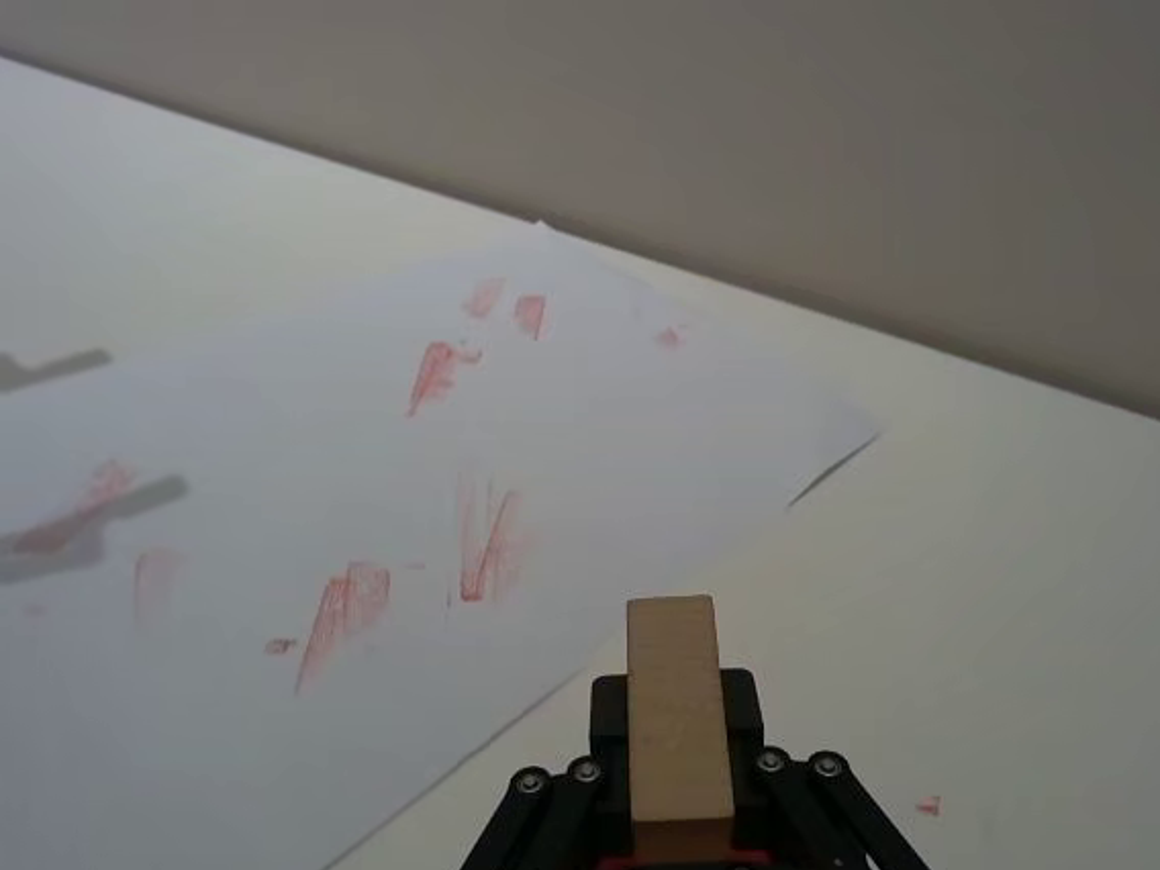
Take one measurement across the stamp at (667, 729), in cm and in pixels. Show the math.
Real size ≈ 1.8 cm
Endpoints: (627, 731), (727, 727)
Size in pixels = √((727 − 627)² + (731 − 727)²) = 100 px
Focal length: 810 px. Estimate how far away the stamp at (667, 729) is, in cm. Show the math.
Distance = focal length × real size ÷ size in pixels = 810 × 1.8 ÷ 100 = 14.6 cm
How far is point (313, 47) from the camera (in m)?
0.406
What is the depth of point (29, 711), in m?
0.202
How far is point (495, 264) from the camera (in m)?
0.380
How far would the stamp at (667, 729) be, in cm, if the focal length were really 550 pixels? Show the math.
Distance = focal length × real size ÷ size in pixels = 550 × 1.8 ÷ 100 = 9.9 cm
